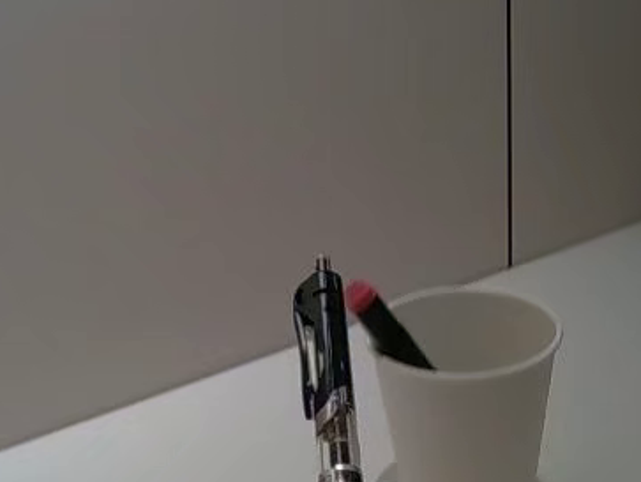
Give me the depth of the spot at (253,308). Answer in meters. 0.528
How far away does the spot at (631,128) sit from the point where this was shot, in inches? 26.9
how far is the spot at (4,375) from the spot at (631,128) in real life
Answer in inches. 23.4
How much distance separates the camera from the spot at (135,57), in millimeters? 438
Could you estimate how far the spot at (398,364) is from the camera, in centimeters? 29.2
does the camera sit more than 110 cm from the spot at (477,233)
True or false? false
